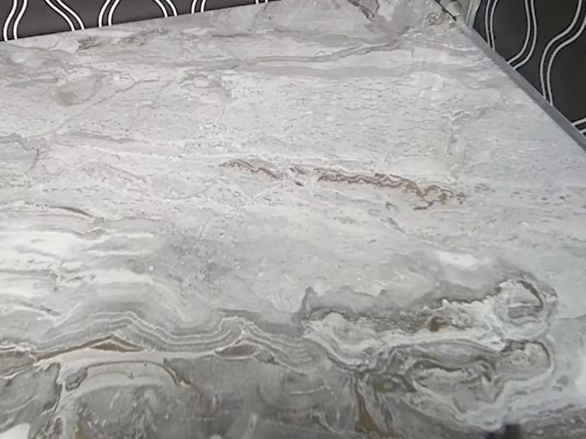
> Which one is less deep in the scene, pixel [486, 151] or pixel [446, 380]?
pixel [446, 380]
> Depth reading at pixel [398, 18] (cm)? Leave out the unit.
40.6
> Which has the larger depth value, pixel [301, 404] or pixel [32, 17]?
pixel [32, 17]
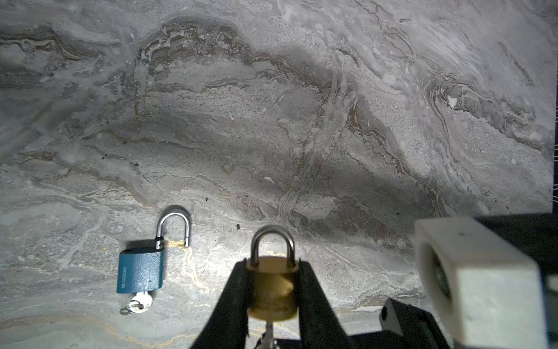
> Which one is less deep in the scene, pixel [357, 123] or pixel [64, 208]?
pixel [64, 208]
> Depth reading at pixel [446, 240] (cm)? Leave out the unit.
6.9
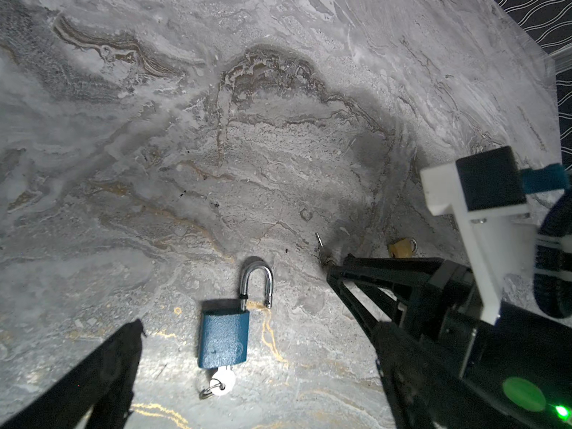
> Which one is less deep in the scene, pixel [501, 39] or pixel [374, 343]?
pixel [374, 343]
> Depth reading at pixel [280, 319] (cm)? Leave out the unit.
22.4
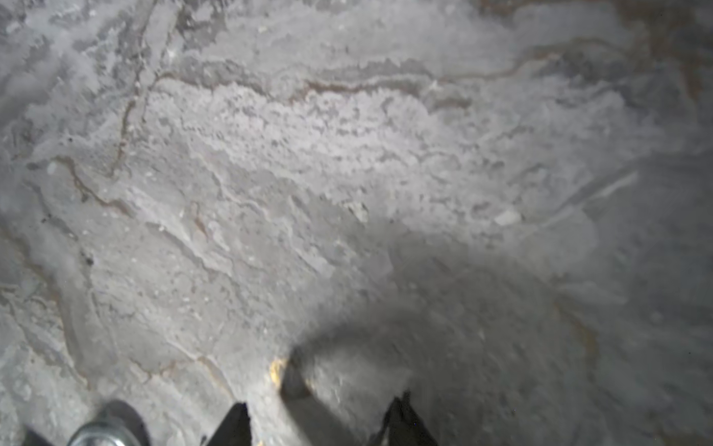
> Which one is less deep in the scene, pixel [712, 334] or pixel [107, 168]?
pixel [712, 334]
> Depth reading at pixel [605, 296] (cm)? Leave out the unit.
9.3
